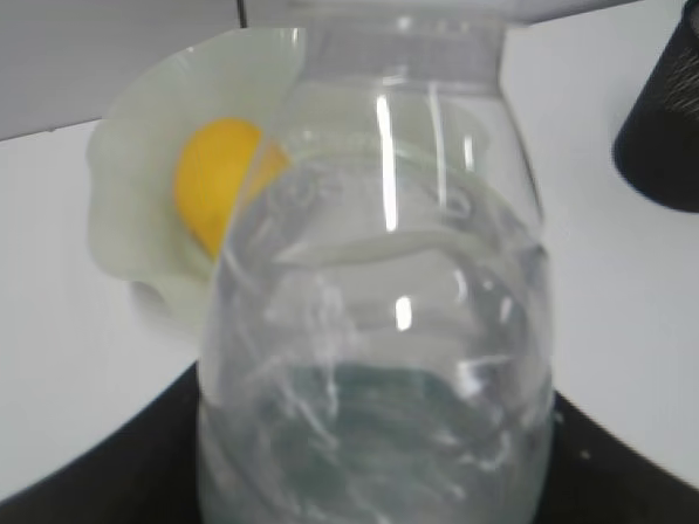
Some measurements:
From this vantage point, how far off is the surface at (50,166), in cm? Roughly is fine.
Roughly 35 cm.
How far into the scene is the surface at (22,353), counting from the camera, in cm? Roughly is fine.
Roughly 29 cm.
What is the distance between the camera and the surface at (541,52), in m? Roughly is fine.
Roughly 0.42 m.
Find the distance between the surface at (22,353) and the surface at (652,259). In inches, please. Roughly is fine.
Roughly 13 in.
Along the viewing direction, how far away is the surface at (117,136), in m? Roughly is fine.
Roughly 0.29 m.
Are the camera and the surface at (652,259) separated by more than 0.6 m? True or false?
False.
